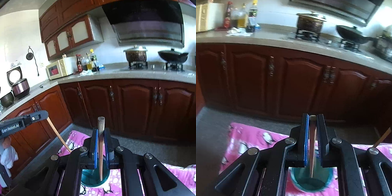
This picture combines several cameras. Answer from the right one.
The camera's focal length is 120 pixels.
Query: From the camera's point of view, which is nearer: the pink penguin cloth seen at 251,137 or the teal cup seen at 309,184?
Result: The teal cup.
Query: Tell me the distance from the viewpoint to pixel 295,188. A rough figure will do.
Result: Approximately 316 millimeters.
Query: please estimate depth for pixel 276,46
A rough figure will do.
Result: Approximately 730 millimeters.
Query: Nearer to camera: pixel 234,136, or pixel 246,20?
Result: Pixel 234,136.
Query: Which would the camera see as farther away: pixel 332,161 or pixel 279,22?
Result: Pixel 279,22.
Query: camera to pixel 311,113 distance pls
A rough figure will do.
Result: Approximately 1094 millimeters.
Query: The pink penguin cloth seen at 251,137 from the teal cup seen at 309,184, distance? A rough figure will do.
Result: Approximately 263 millimeters.
